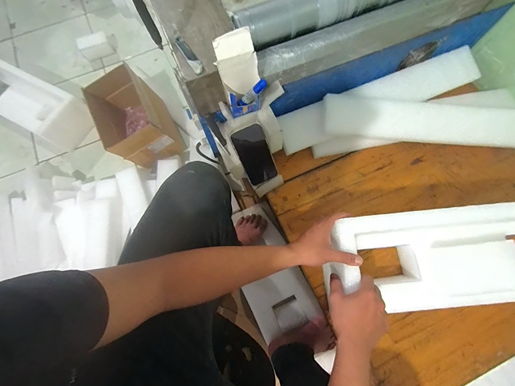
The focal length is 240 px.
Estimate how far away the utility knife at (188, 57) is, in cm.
45.2
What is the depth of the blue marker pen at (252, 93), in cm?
47.5
